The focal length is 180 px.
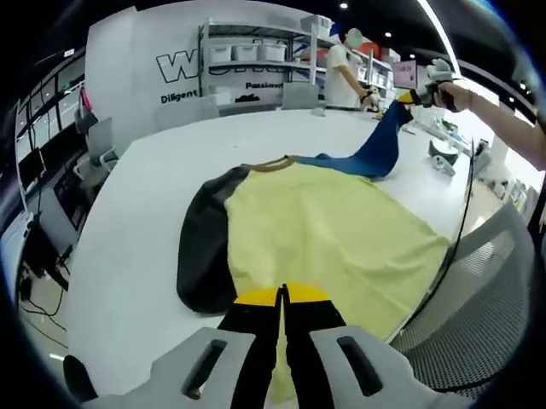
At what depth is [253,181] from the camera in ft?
1.19

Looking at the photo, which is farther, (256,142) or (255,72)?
(255,72)

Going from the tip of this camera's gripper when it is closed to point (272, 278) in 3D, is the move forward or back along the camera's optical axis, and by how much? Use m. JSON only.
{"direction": "forward", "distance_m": 0.071}

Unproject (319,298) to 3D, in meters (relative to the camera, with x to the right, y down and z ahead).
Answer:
(0.023, 0.052, 0.088)

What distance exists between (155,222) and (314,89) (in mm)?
2576

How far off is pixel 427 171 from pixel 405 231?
0.42 metres

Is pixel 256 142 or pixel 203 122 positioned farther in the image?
pixel 203 122

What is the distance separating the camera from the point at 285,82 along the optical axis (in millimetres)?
2604

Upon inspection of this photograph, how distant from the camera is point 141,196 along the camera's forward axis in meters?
0.34

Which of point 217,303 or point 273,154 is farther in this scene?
point 273,154

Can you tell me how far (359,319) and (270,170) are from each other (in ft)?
1.10

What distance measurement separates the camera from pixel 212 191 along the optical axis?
304mm

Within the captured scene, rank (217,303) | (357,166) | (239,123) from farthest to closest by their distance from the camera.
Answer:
(239,123) > (357,166) > (217,303)

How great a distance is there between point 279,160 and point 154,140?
705 mm

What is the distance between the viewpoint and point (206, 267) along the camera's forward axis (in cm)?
18.4

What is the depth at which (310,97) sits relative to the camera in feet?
7.03

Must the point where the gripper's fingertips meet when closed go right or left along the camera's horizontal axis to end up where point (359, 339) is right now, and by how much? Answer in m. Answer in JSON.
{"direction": "right", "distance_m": 0.034}

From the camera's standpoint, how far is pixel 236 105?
1.93 metres

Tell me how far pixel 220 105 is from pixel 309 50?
6.302 feet

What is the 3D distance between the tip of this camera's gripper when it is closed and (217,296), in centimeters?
9.3

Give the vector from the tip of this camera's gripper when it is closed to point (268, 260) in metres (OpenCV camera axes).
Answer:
(-0.008, 0.018, 0.088)

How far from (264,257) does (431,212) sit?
0.38 meters

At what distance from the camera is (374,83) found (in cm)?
281.5

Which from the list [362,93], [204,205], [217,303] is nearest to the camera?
[217,303]

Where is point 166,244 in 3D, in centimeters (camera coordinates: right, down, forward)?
(-17.2, 6.4, 23.9)

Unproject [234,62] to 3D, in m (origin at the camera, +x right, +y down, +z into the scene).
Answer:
(-0.496, -1.631, 1.571)

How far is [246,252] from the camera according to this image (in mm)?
205
